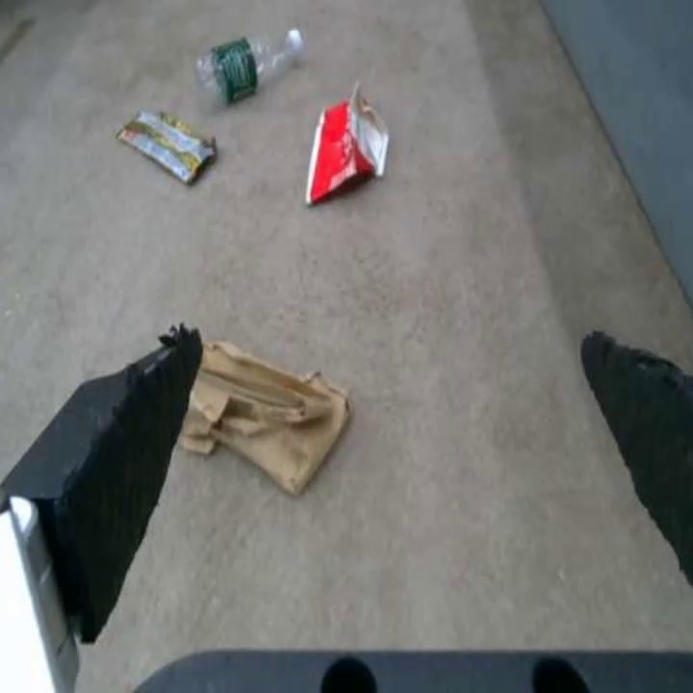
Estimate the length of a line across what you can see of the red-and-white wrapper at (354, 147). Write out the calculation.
Real size ≈ 9.9 cm
Opposite edges: (314, 141), (386, 153)
Size in the image = √((386 − 314)² + (153 − 141)²) = 73 px
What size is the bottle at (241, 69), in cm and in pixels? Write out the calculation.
Real size ≈ 17.8 cm
Opposite edges: (200, 82), (302, 50)
Size in the image = √((302 − 200)² + (82 − 50)²) = 107 px
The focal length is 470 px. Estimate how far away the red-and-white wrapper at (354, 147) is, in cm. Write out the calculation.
Depth = focal length × real size / size in the image = 470 × 9.9 / 73 = 63.7 cm
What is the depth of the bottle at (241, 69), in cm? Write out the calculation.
Depth = focal length × real size / size in the image = 470 × 17.8 / 107 = 78.2 cm
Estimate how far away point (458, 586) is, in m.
0.337
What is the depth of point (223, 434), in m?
0.407
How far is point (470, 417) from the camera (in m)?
0.407
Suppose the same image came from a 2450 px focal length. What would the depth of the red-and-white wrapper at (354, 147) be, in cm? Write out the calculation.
Depth = focal length × real size / size in the image = 2450 × 9.9 / 73 = 332.3 cm
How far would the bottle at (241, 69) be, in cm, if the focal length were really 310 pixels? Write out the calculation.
Depth = focal length × real size / size in the image = 310 × 17.8 / 107 = 51.6 cm
